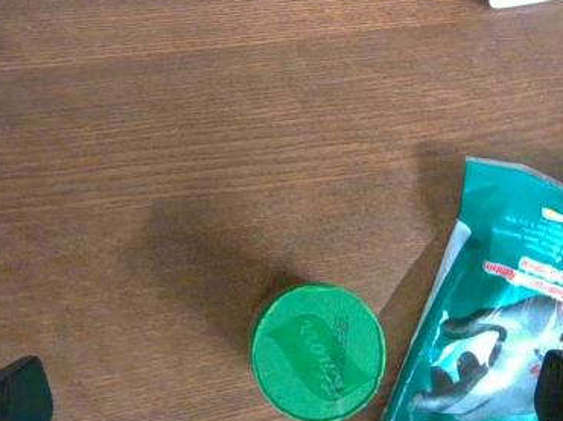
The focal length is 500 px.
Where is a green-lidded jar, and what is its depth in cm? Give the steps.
Position in the image: (318, 354)
Endpoints: (250, 354), (385, 354)
Span in the image = 385 − 250 = 135 px
Actual span ≈ 6.7 cm
Distance from the camera = focal length × actual span / span in the image = 500 × 6.7 / 135 = 24.8 cm
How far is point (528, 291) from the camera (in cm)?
31.1
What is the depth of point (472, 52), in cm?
36.8
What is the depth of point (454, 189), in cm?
34.8
